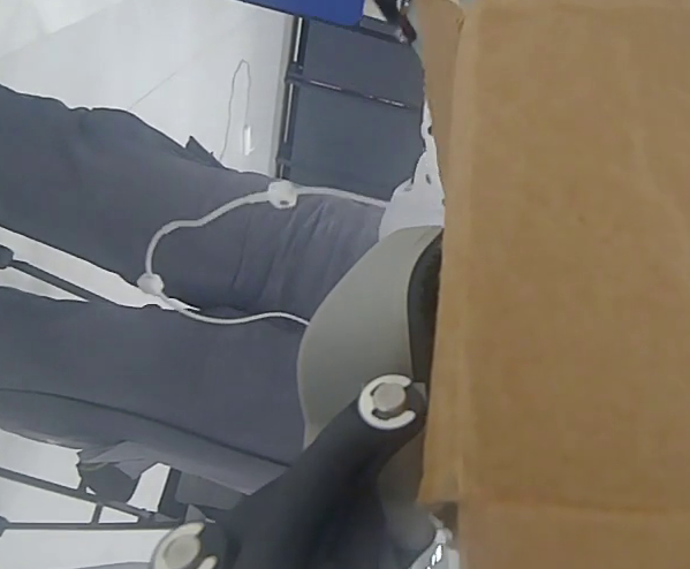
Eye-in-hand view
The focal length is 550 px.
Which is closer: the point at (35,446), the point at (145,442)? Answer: point at (145,442)
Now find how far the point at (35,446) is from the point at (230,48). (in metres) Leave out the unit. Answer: 2.15
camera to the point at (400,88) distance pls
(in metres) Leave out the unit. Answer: 3.87
